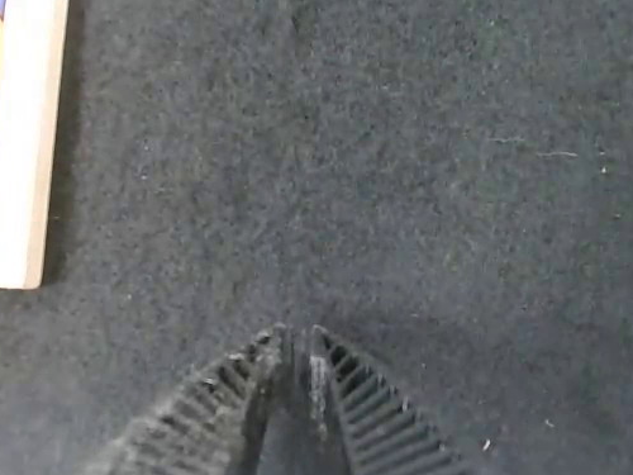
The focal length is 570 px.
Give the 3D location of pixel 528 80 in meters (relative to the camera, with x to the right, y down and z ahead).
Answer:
(0.052, -0.038, 0.140)

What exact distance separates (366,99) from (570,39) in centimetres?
5.3

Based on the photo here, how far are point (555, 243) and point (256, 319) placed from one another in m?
0.073

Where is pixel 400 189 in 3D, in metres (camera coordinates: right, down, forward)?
(0.020, -0.011, 0.136)

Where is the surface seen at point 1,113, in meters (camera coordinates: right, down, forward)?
(-0.070, -0.027, 0.130)

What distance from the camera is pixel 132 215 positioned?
133 millimetres

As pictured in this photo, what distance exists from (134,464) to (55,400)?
5.4 cm

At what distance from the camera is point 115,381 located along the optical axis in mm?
129

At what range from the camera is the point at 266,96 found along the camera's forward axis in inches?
5.41

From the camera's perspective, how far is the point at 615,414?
0.436 feet

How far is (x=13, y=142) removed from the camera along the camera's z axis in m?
0.130

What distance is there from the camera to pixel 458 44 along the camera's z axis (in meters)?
0.141

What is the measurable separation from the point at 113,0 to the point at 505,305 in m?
0.117

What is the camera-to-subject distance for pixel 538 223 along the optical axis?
5.39 inches

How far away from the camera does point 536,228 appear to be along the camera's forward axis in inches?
5.39

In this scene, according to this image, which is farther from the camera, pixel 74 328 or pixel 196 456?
pixel 74 328

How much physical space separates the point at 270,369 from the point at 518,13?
10.4 centimetres

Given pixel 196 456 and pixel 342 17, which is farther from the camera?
pixel 342 17

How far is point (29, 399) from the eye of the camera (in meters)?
0.128

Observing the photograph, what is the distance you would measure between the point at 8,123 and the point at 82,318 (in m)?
0.046
